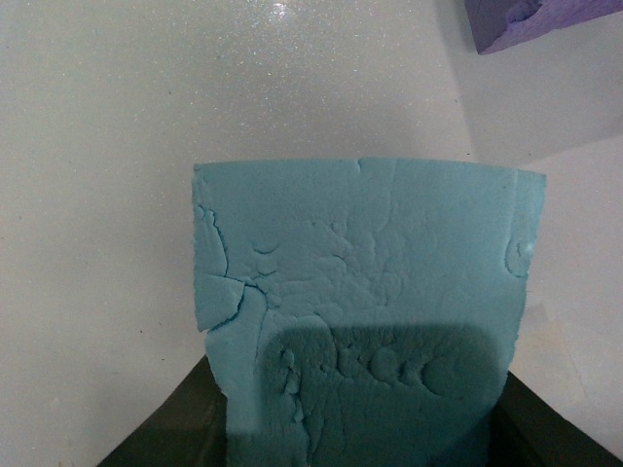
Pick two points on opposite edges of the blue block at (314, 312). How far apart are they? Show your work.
True size: about 5.7 cm
Edges: (196, 312), (523, 312)
Size in pixels = 523 - 196 = 327 px
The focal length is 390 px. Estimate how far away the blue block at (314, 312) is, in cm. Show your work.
Depth = focal length * true size / size in pixels = 390 * 5.7 / 327 = 6.8 cm
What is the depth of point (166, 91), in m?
0.126
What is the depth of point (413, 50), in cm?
12.6
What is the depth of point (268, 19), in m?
0.125
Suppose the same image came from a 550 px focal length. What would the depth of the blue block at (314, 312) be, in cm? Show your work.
Depth = focal length * true size / size in pixels = 550 * 5.7 / 327 = 9.6 cm
